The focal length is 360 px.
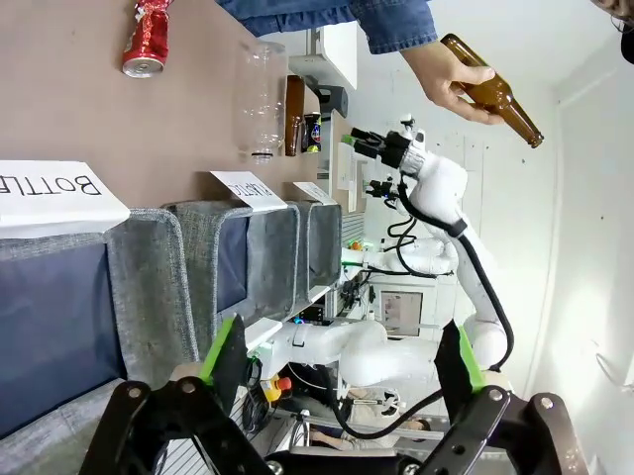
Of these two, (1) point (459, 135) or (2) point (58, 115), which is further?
(1) point (459, 135)

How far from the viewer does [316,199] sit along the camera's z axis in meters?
0.845

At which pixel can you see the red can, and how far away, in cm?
(147, 41), 33.5 cm

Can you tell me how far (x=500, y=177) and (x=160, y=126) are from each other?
3344 mm

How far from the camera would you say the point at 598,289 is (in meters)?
2.105

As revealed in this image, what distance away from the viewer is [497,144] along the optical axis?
305.7 centimetres

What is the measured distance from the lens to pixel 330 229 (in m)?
1.021

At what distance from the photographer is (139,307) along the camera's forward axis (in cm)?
39.1

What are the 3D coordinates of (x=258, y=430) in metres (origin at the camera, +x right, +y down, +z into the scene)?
(-0.196, 0.620, 1.062)

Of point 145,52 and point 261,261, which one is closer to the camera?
point 145,52

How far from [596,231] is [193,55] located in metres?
2.903

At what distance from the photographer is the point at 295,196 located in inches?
36.28

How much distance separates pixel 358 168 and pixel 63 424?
2.308m

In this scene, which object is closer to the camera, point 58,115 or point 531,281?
point 58,115

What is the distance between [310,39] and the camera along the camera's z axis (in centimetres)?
127.7

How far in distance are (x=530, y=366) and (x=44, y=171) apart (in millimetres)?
4140

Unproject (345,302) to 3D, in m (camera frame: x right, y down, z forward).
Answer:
(0.179, 0.385, 2.297)

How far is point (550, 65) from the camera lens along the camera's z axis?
2.316 meters
